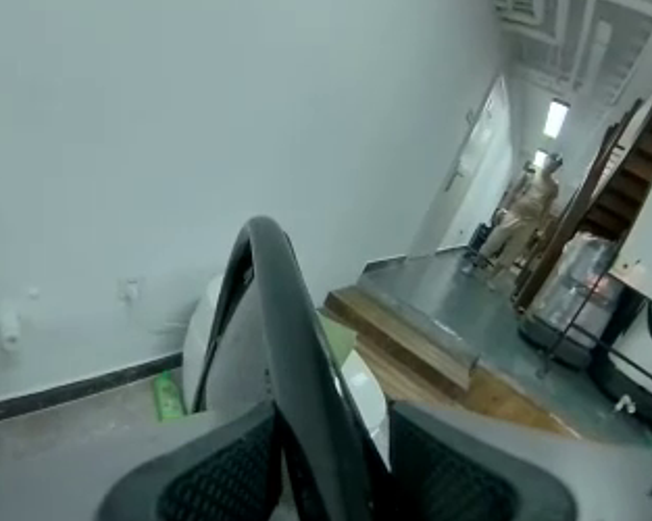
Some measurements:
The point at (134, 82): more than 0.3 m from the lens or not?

yes

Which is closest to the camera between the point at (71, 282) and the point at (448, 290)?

the point at (71, 282)

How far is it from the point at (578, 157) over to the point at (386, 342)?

4.56 m

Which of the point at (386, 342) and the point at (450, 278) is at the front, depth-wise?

the point at (386, 342)

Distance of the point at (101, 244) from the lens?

0.75 m

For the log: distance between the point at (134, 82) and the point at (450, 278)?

3.37 m

